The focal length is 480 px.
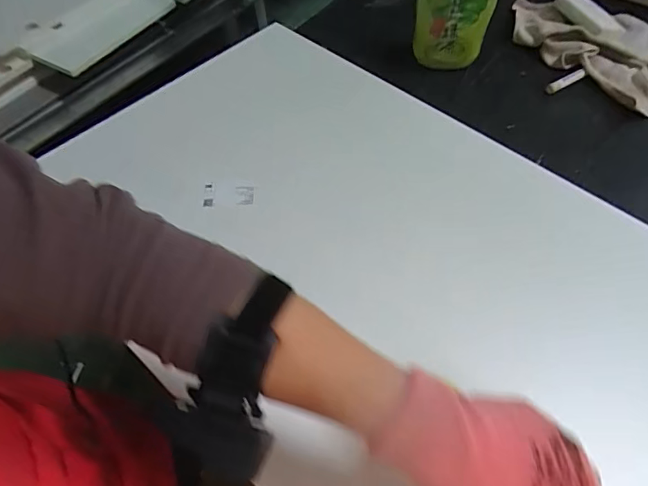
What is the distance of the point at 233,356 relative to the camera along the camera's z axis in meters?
0.259

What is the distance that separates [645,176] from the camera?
57.6 cm

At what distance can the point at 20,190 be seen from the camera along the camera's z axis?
0.228 metres

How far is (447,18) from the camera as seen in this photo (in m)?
0.641

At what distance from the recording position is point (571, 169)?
581 mm

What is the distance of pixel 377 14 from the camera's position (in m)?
0.781

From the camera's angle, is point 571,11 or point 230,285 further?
point 571,11

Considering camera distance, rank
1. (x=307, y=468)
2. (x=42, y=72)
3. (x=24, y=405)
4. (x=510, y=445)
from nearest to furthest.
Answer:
(x=510, y=445)
(x=307, y=468)
(x=24, y=405)
(x=42, y=72)

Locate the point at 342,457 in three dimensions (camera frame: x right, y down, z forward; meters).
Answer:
(0.014, 0.169, 0.373)

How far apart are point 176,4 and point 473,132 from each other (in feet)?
4.070

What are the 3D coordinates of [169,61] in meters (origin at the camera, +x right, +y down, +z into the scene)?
(-0.477, -0.562, 1.508)

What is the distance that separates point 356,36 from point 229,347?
0.677m

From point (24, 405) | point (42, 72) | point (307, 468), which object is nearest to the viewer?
point (307, 468)

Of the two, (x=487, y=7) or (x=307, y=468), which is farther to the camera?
(x=487, y=7)

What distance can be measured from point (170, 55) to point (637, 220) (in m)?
1.408

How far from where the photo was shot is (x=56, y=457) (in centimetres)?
42.6

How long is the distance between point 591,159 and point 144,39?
1382 mm

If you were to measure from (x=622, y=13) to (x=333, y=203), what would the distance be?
60.9 cm

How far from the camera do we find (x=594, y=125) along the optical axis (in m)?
0.614

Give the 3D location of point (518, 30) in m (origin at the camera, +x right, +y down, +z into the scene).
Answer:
(0.312, -0.339, 0.753)

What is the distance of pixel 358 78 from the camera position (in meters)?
0.703

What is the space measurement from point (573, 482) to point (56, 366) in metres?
0.573

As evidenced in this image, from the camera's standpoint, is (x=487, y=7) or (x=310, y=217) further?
(x=310, y=217)
